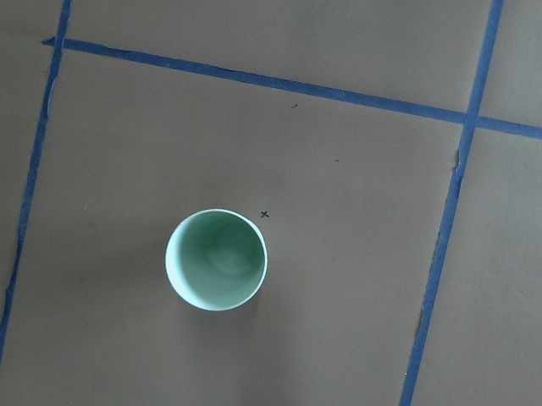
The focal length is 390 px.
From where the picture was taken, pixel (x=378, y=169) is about 14.2 inches away.
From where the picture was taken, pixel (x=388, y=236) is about 14.2 inches away.
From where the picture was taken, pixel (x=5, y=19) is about 15.3 inches away.
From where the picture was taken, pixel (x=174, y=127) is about 14.8 inches away.
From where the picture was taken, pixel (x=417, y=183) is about 14.1 inches away.
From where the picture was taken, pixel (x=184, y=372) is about 14.9 inches away.
